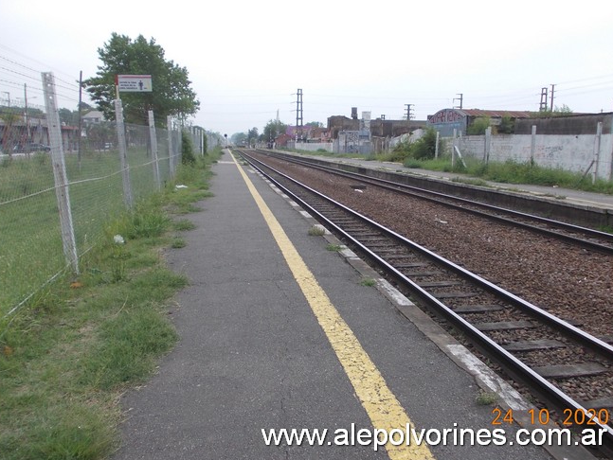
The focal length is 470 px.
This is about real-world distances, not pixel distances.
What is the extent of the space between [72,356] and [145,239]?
420 centimetres

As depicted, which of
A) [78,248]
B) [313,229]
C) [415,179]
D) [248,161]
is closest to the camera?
[78,248]

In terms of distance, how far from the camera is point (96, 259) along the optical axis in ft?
20.3

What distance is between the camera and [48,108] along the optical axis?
16.7 ft

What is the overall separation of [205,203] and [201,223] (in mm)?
3468

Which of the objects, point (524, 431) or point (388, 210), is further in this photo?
point (388, 210)

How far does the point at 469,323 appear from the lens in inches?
172

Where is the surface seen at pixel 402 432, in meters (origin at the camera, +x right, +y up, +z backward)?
(0.55, -1.16, -2.70)

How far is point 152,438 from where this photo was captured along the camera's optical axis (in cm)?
263

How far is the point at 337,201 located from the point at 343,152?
4688 cm

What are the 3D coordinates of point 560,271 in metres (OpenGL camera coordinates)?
(3.47, -0.56, -6.42)

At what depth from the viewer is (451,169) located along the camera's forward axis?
25152 mm

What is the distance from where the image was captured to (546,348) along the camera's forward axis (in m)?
3.89

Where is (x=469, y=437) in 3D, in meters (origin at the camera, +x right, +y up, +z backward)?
(0.92, -1.17, -2.65)

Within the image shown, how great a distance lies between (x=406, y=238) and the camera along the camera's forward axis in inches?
339

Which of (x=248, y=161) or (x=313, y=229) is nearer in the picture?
(x=313, y=229)

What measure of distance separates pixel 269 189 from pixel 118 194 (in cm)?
809

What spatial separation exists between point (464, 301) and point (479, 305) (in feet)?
0.59

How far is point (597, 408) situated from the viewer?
9.77 ft

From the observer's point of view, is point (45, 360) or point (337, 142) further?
point (337, 142)

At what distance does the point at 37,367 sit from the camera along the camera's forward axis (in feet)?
11.1

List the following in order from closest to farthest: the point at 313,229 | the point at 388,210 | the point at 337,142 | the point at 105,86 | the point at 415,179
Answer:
the point at 313,229 → the point at 388,210 → the point at 415,179 → the point at 105,86 → the point at 337,142

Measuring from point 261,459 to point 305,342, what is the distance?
1.47 meters
